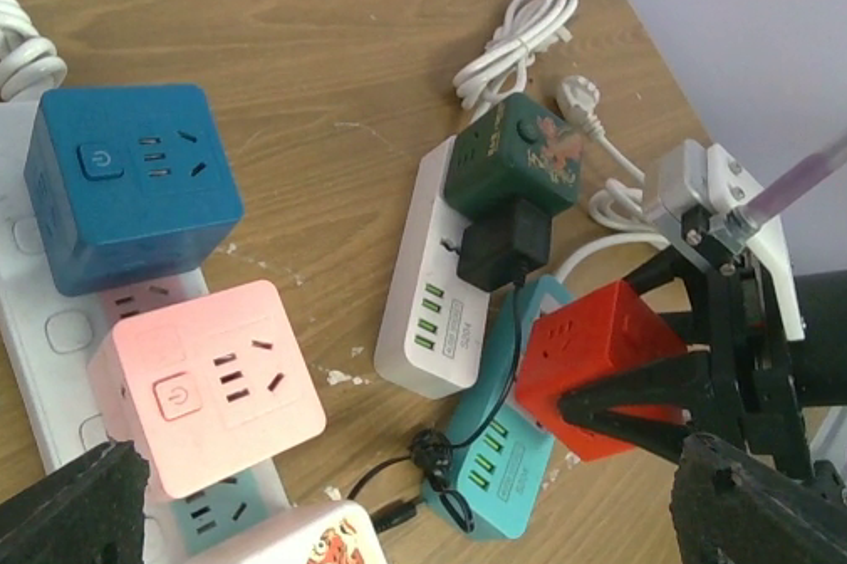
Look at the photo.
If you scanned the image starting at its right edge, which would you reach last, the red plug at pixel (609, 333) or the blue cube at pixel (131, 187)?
the blue cube
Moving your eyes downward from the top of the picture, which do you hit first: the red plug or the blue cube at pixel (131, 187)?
the blue cube
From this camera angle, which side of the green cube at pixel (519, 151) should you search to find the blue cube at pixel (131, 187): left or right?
left
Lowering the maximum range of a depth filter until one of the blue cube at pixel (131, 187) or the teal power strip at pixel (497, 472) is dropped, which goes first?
the teal power strip
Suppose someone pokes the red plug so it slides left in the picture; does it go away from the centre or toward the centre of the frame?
toward the centre
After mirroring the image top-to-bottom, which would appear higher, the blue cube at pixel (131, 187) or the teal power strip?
the teal power strip
